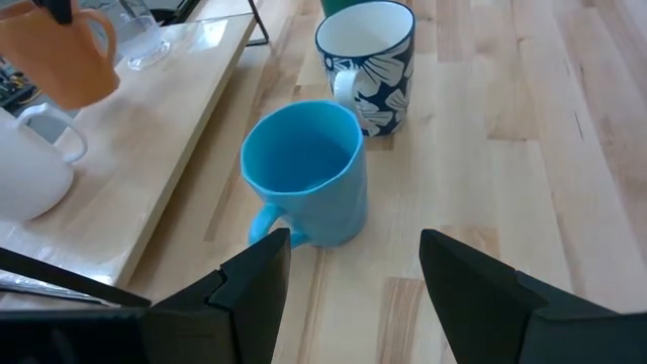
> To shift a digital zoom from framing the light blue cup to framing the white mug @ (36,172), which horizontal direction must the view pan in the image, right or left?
Left.
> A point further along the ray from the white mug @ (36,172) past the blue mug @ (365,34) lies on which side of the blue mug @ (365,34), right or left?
Right.
